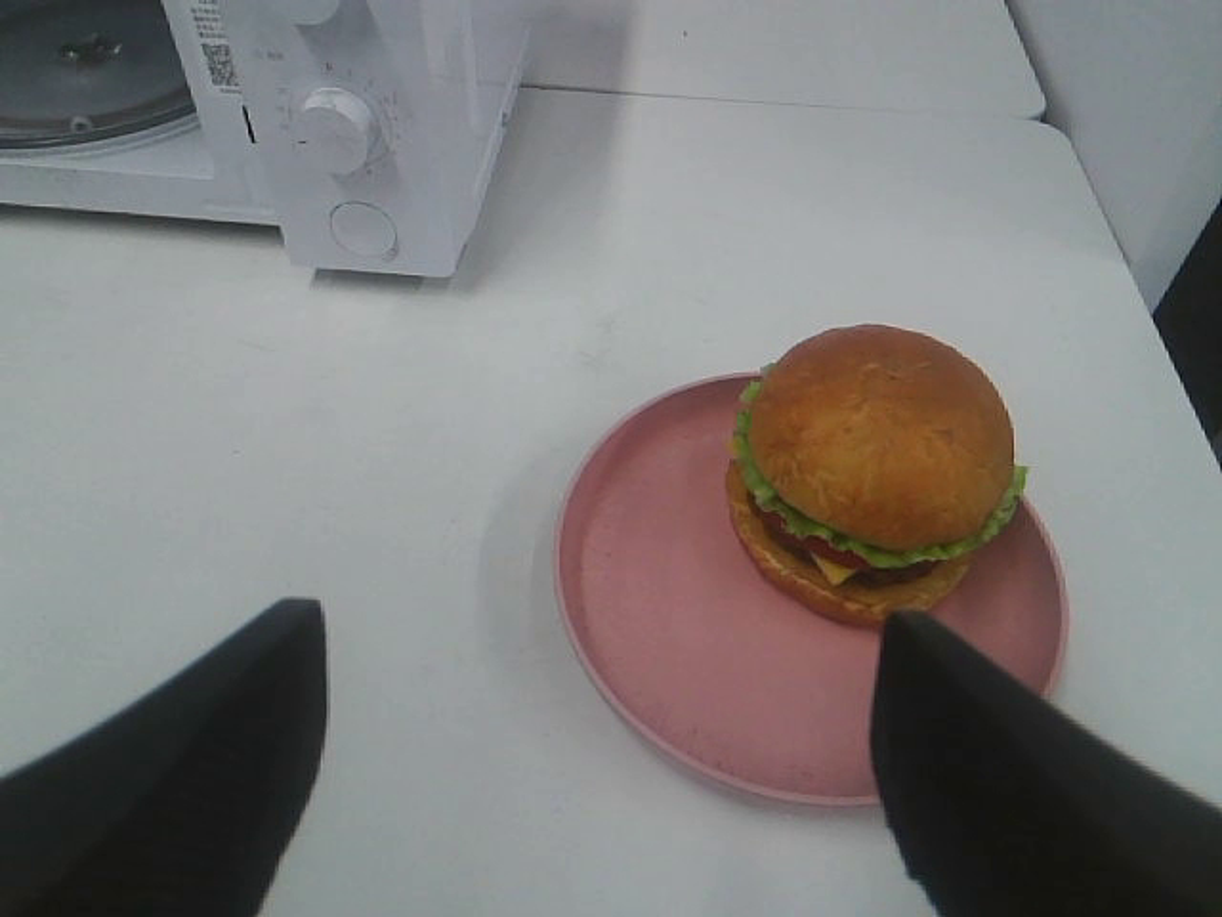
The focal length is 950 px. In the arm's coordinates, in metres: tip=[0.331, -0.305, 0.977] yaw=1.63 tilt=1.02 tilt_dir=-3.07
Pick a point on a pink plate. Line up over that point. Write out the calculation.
Pink plate: pixel (669, 633)
Where the gripper would land: below the picture
Error right in the picture ≈ 0.026 m
Error up in the picture ≈ 0.119 m
Picture right, in the arm's axes = (cos(yaw), sin(yaw)) = (cos(1.63), sin(1.63)) = (-0.059, 0.998)
Picture up, in the arm's axes = (-sin(yaw), cos(yaw)) = (-0.998, -0.059)
Move = error right × picture right + error up × picture up = 0.026 × (-0.059, 0.998) + 0.119 × (-0.998, -0.059) = (-0.120, 0.019) m
Goal = tip + move = (0.331, -0.305) + (-0.120, 0.019) = (0.211, -0.286) m
Distance to move = √((-0.120)² + 0.019²) = 0.121 m
Lined up to begin with (within 0.02 m)? 0.121 ≥ 0.02, so no
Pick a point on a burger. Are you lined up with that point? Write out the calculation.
Burger: pixel (873, 472)
Where the gripper would land: below the picture
Error right in the picture ≈ 0.092 m
Error up in the picture ≈ 0.138 m
Picture right, in the arm's axes = (cos(yaw), sin(yaw)) = (cos(1.63), sin(1.63)) = (-0.059, 0.998)
Picture up, in the arm's axes = (-sin(yaw), cos(yaw)) = (-0.998, -0.059)
Move = error right × picture right + error up × picture up = 0.092 × (-0.059, 0.998) + 0.138 × (-0.998, -0.059) = (-0.143, 0.084) m
Goal = tip + move = (0.331, -0.305) + (-0.143, 0.084) = (0.188, -0.221) m
Distance to move = √((-0.143)² + 0.084²) = 0.166 m
Lined up (within 0.02 m)? 0.166 ≥ 0.02, so no
